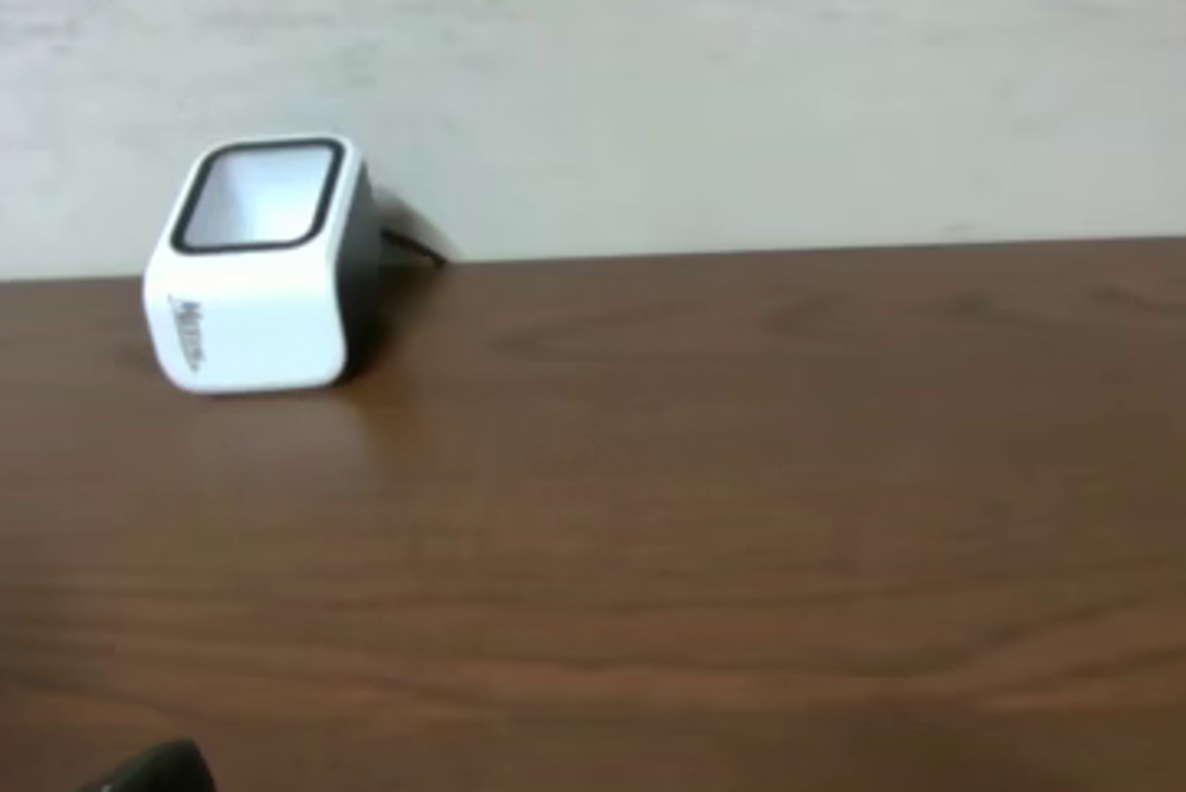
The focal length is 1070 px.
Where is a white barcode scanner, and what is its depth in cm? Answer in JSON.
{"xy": [261, 290], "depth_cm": 47.0}
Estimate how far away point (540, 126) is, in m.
0.576
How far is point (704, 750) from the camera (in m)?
0.303
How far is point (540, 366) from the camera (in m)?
0.504
